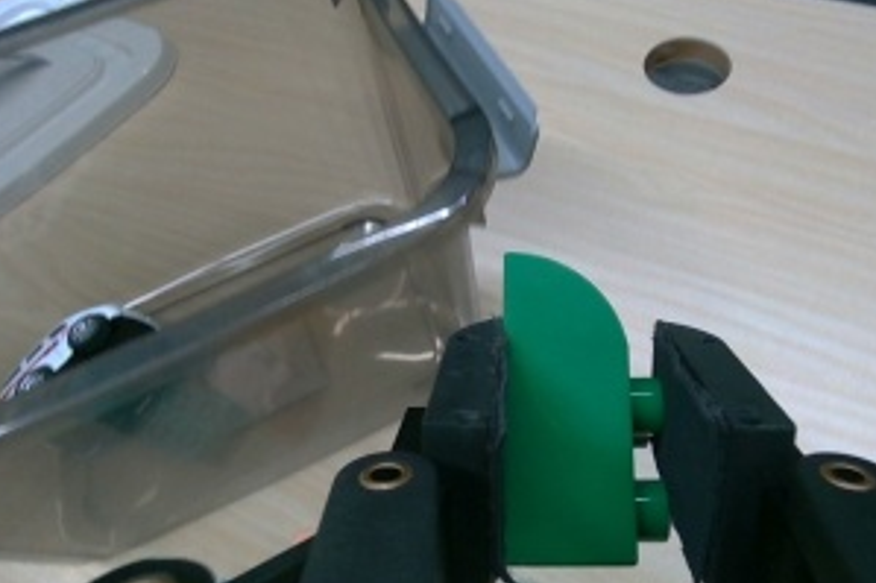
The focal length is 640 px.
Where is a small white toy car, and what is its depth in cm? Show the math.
Location: (106, 323)
Edges: (14, 370), (135, 311)
Span in pixels = sqrt((135 - 14)^2 + (370 - 311)^2) = 135 px
True span ≈ 5.7 cm
Depth = focal length * true span / span in pixels = 640 * 5.7 / 135 = 27.0 cm
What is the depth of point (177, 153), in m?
0.289
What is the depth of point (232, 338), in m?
0.156
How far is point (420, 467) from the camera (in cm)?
7.3
